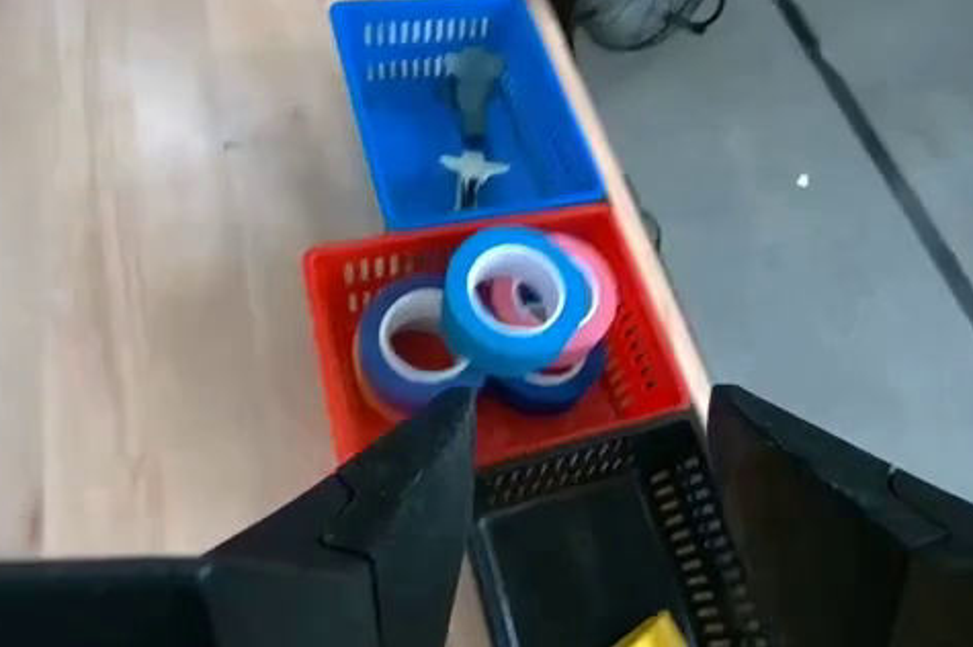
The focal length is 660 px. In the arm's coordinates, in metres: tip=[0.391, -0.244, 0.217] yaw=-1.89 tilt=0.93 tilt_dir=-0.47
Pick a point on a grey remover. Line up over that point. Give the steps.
Grey remover: at (472, 123)
Spot straight below the gripper: (479, 574)
Error right in the image ≈ -0.017 m
Error up in the image ≈ 0.256 m
Image right, in the arm's axes = (cos(yaw), sin(yaw)) = (cos(-1.89), sin(-1.89)) = (-0.314, -0.949)
Image up, in the arm's axes = (-sin(yaw), cos(yaw)) = (0.949, -0.314)
Move = error right × image right + error up × image up = -0.017 × (-0.314, -0.949) + 0.256 × (0.949, -0.314) = (0.248, -0.064) m
Target = tip + move = (0.391, -0.244) + (0.248, -0.064) = (0.639, -0.308) m
Length of the move = √(0.248² + (-0.064)²) = 0.256 m
Already lined up (within 0.02 m)? 0.256 ≥ 0.02, so no
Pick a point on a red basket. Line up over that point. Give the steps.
Red basket: at (332, 279)
Spot straight below the gripper: (479, 574)
Error right in the image ≈ -0.074 m
Error up in the image ≈ 0.123 m
Image right, in the arm's axes = (cos(yaw), sin(yaw)) = (cos(-1.89), sin(-1.89)) = (-0.314, -0.949)
Image up, in the arm's axes = (-sin(yaw), cos(yaw)) = (0.949, -0.314)
Move = error right × image right + error up × image up = -0.074 × (-0.314, -0.949) + 0.123 × (0.949, -0.314) = (0.140, 0.032) m
Target = tip + move = (0.391, -0.244) + (0.140, 0.032) = (0.531, -0.212) m
Length of the move = √(0.140² + 0.032²) = 0.144 m
Already lined up (within 0.02 m)? 0.144 ≥ 0.02, so no
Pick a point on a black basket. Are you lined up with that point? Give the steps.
Black basket: at (568, 564)
Spot straight below the gripper: (479, 574)
Error right in the image ≈ 0.045 m
Error up in the image ≈ 0.013 m
Image right, in the arm's axes = (cos(yaw), sin(yaw)) = (cos(-1.89), sin(-1.89)) = (-0.314, -0.949)
Image up, in the arm's axes = (-sin(yaw), cos(yaw)) = (0.949, -0.314)
Move = error right × image right + error up × image up = 0.045 × (-0.314, -0.949) + 0.013 × (0.949, -0.314) = (-0.002, -0.047) m
Target = tip + move = (0.391, -0.244) + (-0.002, -0.047) = (0.389, -0.291) m
Length of the move = √((-0.002)² + (-0.047)²) = 0.047 m
Lined up (within 0.02 m)? 0.047 ≥ 0.02, so no
